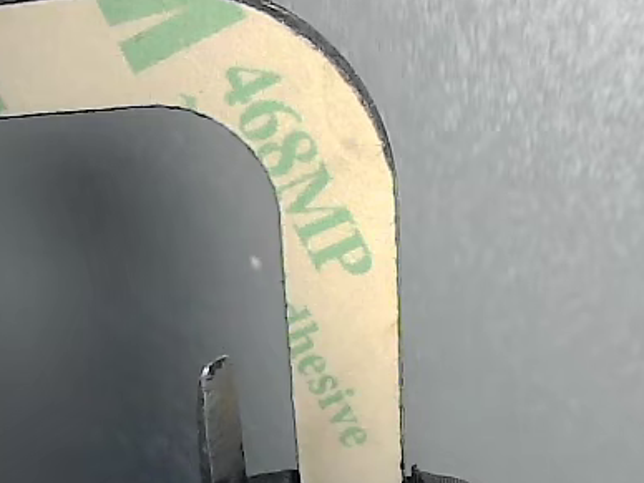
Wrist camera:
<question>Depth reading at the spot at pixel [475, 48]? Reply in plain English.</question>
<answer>Roughly 17.1 centimetres.</answer>
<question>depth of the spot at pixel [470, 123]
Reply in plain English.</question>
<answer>Somewhere near 17.6 centimetres.</answer>
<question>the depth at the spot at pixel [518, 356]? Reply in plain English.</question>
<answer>19.0 centimetres from the camera.</answer>
